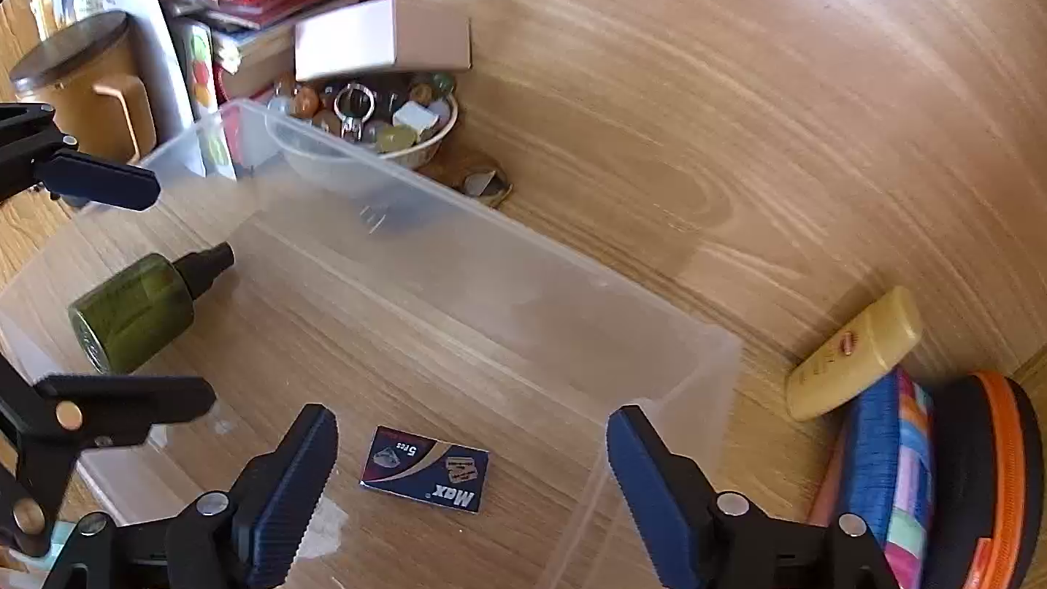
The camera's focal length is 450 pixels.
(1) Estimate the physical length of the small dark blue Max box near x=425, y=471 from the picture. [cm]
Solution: 4.8 centimeters
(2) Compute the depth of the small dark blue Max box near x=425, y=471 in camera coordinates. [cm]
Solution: 17.1 centimeters
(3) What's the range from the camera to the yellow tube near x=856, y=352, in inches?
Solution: 6.9 inches
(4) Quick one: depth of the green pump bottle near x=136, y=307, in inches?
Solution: 6.2 inches
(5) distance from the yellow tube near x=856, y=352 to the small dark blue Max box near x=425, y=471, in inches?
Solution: 9.0 inches
